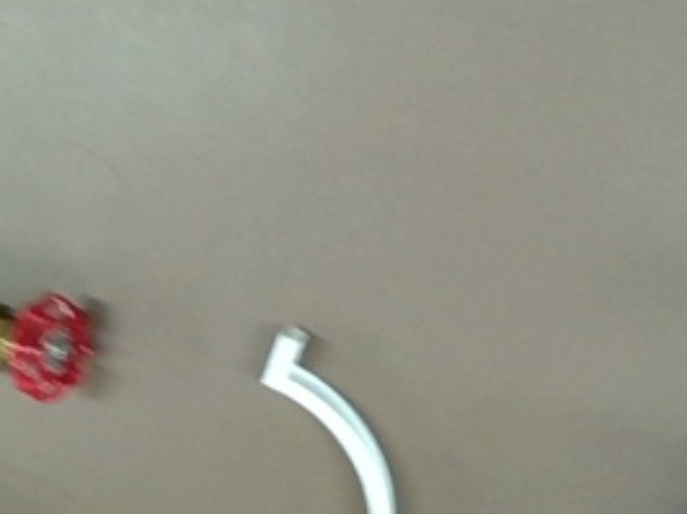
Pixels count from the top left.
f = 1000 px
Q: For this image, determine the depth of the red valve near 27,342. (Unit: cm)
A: 46.5 cm
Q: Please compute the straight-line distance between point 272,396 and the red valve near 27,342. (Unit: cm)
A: 12.1 cm
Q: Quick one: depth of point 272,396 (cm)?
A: 49.9 cm
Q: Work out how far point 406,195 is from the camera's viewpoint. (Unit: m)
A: 0.478 m
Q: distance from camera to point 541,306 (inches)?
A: 18.7 in
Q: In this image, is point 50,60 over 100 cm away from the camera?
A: no
